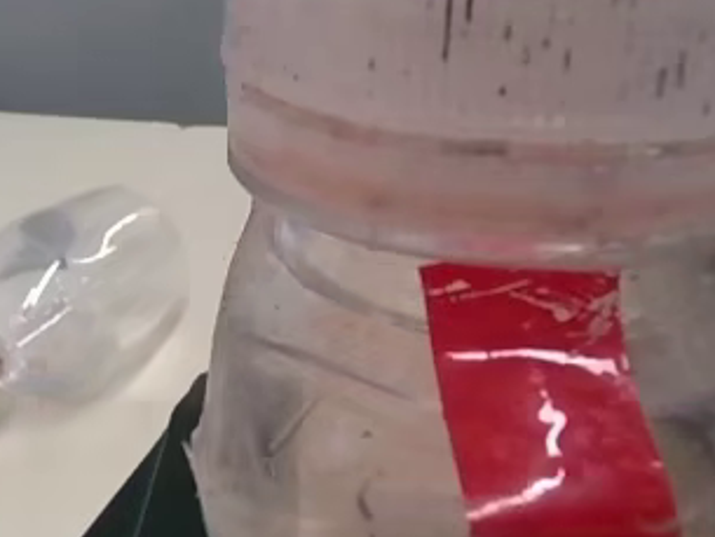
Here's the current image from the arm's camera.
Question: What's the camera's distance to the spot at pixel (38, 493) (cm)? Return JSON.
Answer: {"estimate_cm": 31}

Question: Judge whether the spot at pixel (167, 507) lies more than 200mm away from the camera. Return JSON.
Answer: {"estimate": false}

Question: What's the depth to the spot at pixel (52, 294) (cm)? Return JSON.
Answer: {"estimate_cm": 33}

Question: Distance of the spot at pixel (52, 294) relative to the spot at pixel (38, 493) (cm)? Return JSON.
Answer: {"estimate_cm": 7}

